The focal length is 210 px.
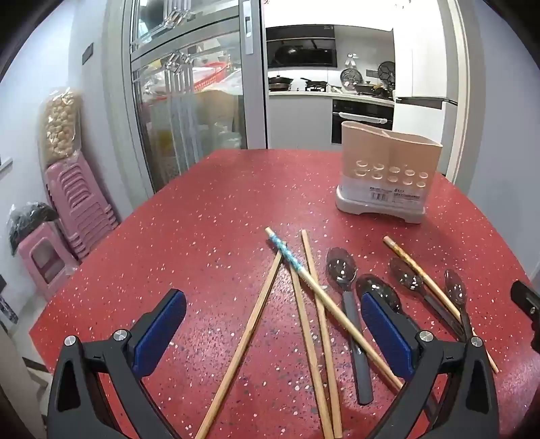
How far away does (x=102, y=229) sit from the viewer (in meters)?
1.00

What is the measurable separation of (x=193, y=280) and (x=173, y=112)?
30.35 inches

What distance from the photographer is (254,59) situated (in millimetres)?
479

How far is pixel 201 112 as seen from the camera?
700mm

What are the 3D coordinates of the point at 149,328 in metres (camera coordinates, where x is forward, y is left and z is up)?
(0.069, 0.051, -0.040)

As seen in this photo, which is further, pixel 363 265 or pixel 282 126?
pixel 282 126

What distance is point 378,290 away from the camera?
0.583ft

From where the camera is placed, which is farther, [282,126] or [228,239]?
[282,126]

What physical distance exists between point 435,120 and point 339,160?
0.47m

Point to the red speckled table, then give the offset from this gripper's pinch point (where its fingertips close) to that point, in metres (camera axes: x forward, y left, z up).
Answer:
(203, 236), offset (0.144, 0.095, 0.027)

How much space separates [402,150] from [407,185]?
0.05 meters

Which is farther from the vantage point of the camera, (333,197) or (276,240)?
(333,197)

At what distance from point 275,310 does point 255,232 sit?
12.3cm

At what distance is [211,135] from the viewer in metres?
0.77

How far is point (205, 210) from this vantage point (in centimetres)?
33.2

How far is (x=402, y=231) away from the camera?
26.3 cm

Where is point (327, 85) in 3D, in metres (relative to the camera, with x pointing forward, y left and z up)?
(1.733, -0.571, 1.515)

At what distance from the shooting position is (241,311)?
0.18 metres

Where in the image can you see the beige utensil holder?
[388,169]
